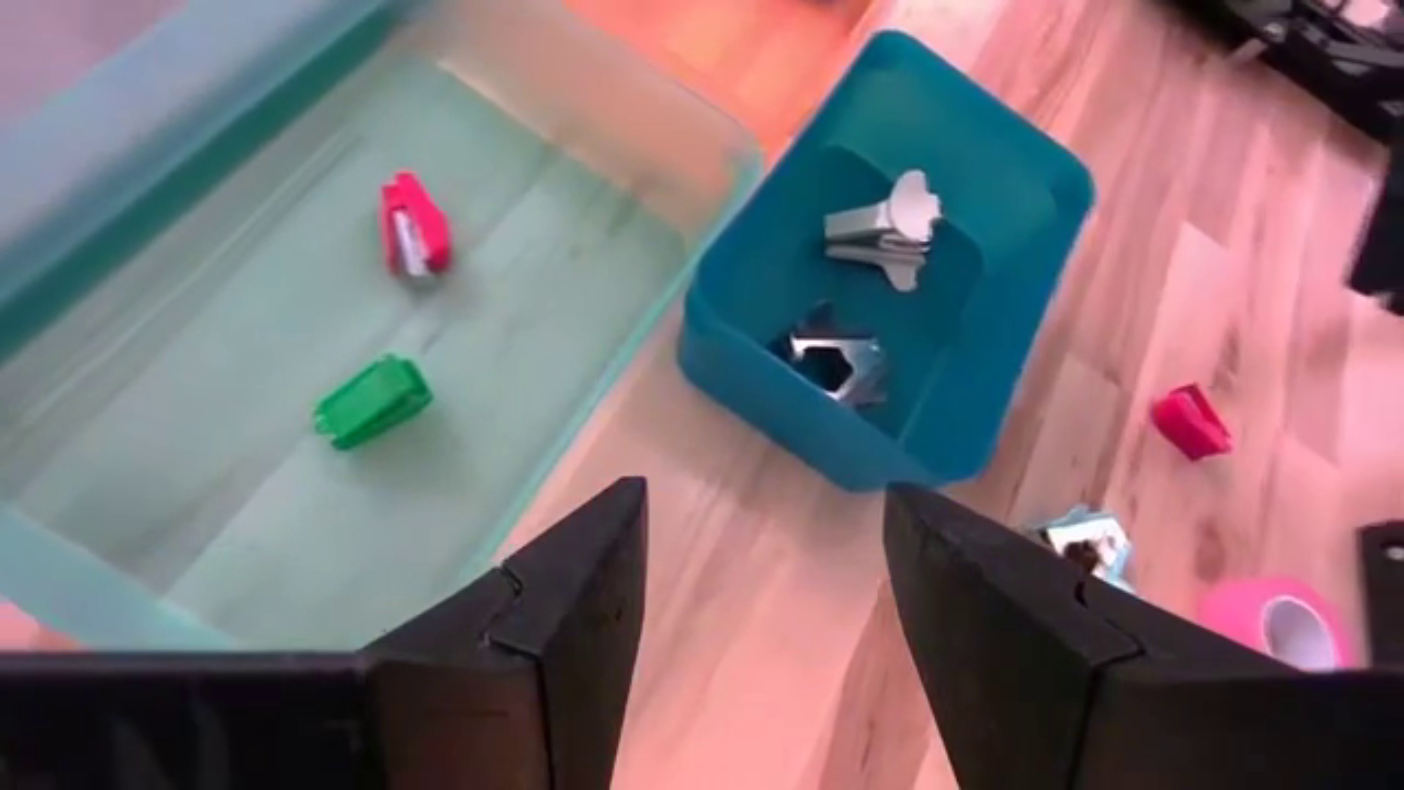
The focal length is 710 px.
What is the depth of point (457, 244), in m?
0.300
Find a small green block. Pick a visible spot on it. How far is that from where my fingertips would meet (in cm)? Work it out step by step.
Where the fingertips would meet: at (772, 525), depth ≈ 11.0 cm
Small green block: at (382, 396), depth ≈ 24.9 cm
Forward = object depth - fingertip depth = 24.9 - 11.0 = 13.9 cm
Right of the fingertips ≈ -12.4 cm
Down from the fingertips ≈ -2.1 cm
Distance = √(forward² + right² + down²) = √(13.9² + (-12.4)² + (-2.1)²) = 18.7 cm
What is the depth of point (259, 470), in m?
0.251
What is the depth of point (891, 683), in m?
0.289
